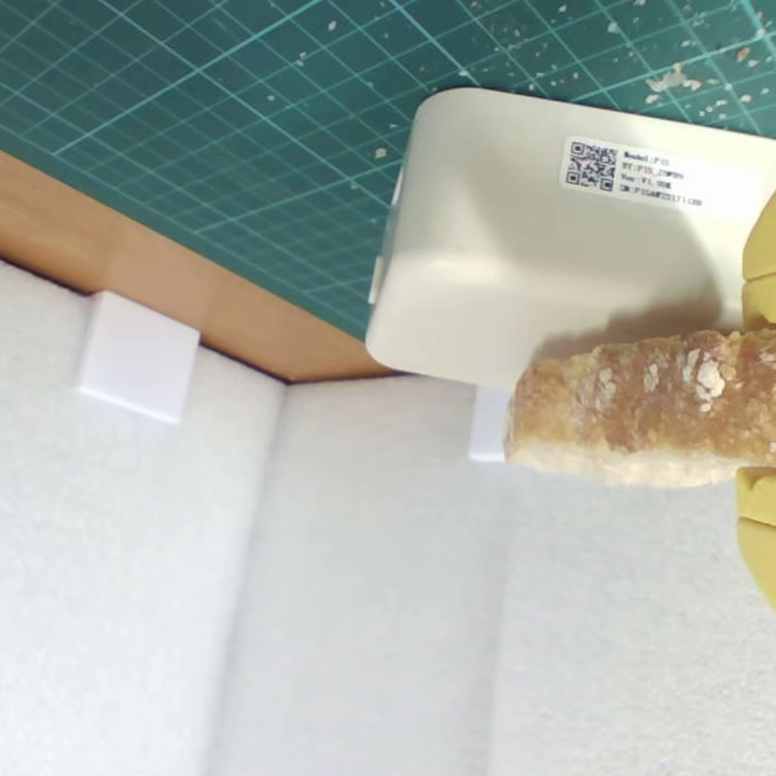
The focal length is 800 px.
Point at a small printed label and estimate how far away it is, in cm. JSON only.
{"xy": [651, 176], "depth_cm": 24.4}
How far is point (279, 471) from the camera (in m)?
0.609
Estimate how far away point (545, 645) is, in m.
0.425
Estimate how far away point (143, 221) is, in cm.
39.4
